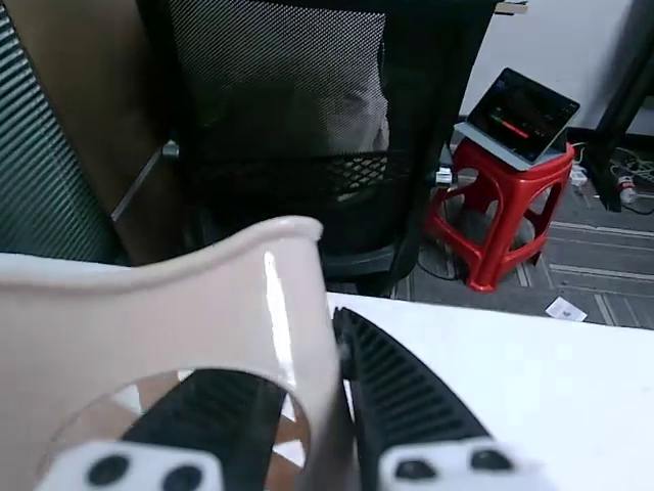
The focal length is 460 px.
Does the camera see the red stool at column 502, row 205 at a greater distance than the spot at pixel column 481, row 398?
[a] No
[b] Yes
b
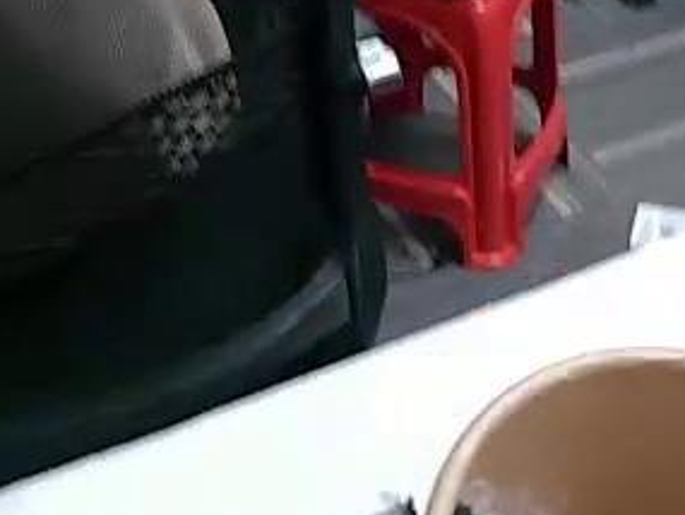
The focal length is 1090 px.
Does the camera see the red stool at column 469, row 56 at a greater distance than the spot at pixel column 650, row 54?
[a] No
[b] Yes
a
